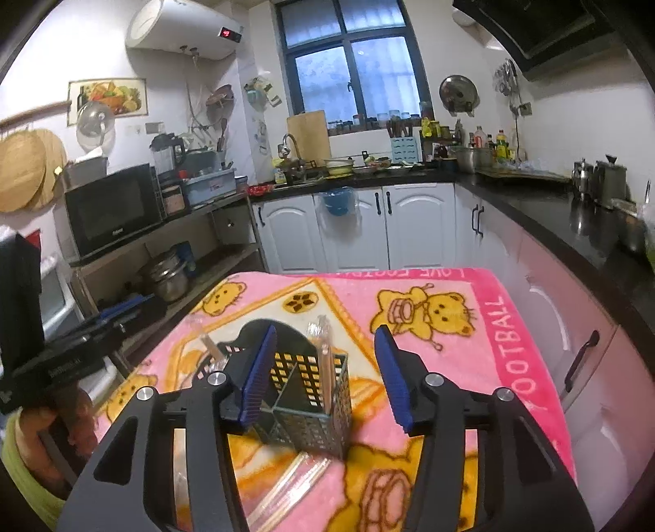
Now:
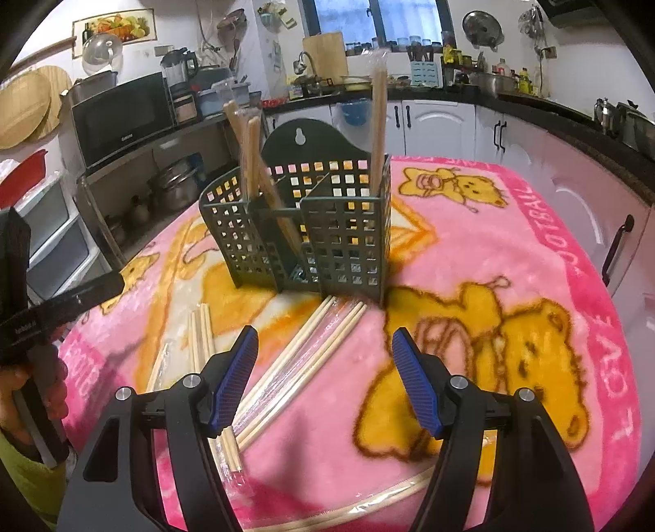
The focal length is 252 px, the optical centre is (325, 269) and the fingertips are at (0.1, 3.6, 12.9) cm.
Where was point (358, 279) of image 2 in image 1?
[322, 446]
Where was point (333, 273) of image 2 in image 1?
[302, 441]
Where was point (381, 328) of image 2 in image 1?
[341, 477]
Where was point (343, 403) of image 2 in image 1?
[312, 528]
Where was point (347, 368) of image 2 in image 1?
[316, 505]
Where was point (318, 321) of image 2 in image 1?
[294, 472]
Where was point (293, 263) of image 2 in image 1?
[271, 423]
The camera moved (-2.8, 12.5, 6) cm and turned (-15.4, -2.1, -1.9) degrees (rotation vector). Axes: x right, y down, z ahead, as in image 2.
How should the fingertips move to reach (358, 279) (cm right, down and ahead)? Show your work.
Match in image 1: (322, 446)
Lens distortion: too large to triangulate
Depth ≈ 22.7 cm
Right of the camera = (x − centre x) × depth ÷ focal length = (358 − 325) × 22.7 ÷ 252 = 3.0 cm
Down from the camera = (y − centre y) × depth ÷ focal length = (279 − 269) × 22.7 ÷ 252 = 0.9 cm
Offset = (right, down, depth) − fingertips = (3.0, 0.9, 22.7) − (0.1, 3.6, 12.9) = (2.9, -2.7, 9.8) cm
Between the fingers? no
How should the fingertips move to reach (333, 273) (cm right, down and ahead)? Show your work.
Match in image 1: (302, 441)
Lens distortion: too large to triangulate
Depth ≈ 22.7 cm
Right of the camera = (x − centre x) × depth ÷ focal length = (333 − 325) × 22.7 ÷ 252 = 0.7 cm
Down from the camera = (y − centre y) × depth ÷ focal length = (273 − 269) × 22.7 ÷ 252 = 0.4 cm
Offset = (right, down, depth) − fingertips = (0.7, 0.4, 22.7) − (0.1, 3.6, 12.9) = (0.6, -3.2, 9.8) cm
Between the fingers? no
